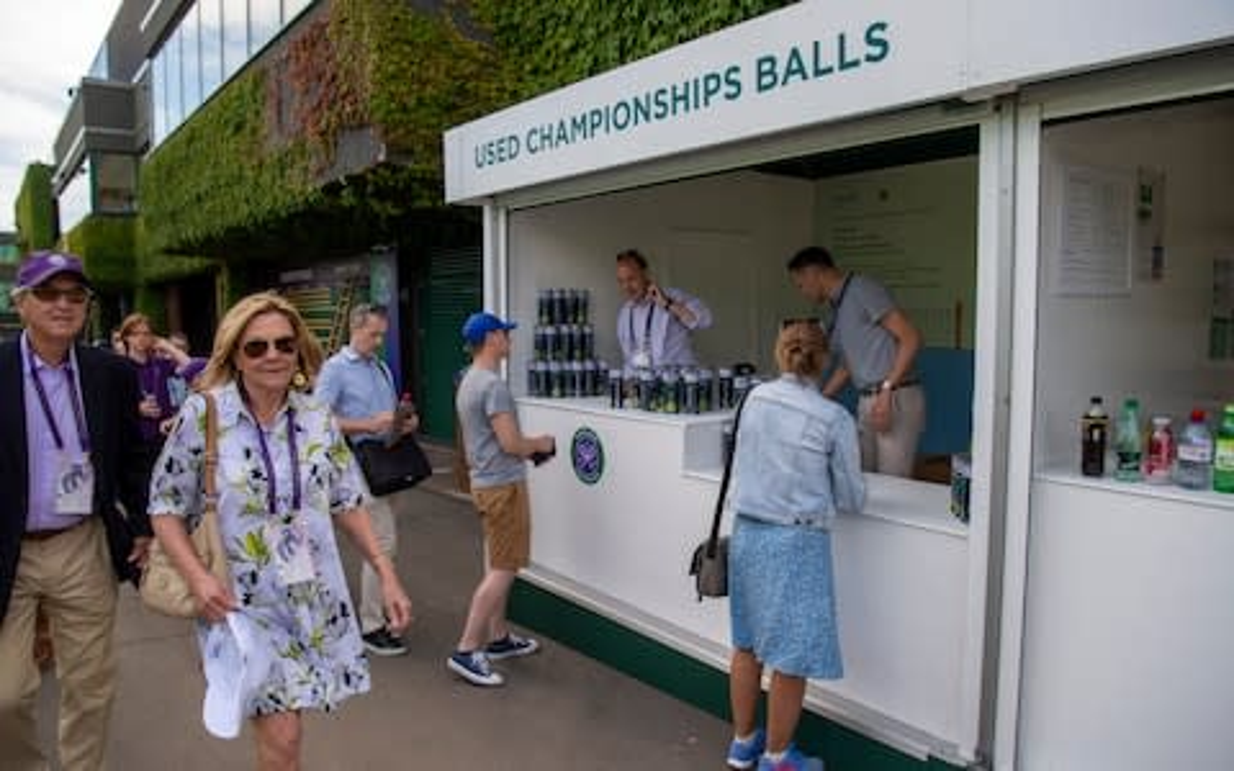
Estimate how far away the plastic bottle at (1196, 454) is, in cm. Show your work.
Edge pixels: (1197, 408), (1193, 489)
Physical size ≈ 22.0 cm
Size in the image = √((1197 - 1193)² + (489 - 408)²) = 81 px
Focal length ≈ 920 px
Depth = focal length × physical size / size in the image = 920 × 22.0 / 81 = 249.9 cm
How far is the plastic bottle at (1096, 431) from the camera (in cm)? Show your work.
Edge pixels: (1095, 395), (1093, 477)
Physical size ≈ 23.9 cm
Size in the image = √((1095 - 1093)² + (477 - 395)²) = 82 px
Depth = focal length × physical size / size in the image = 920 × 23.9 / 82 = 268.1 cm
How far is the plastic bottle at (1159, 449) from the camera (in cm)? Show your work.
Edge pixels: (1164, 415), (1156, 482)
Physical size ≈ 18.9 cm
Size in the image = √((1164 - 1156)² + (482 - 415)²) = 67 px
Depth = focal length × physical size / size in the image = 920 × 18.9 / 67 = 259.5 cm
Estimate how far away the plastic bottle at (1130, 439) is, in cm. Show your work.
Edge pixels: (1128, 397), (1128, 480)
Physical size ≈ 23.9 cm
Size in the image = 480 - 397 = 83 px
Depth = focal length × physical size / size in the image = 920 × 23.9 / 83 = 264.9 cm
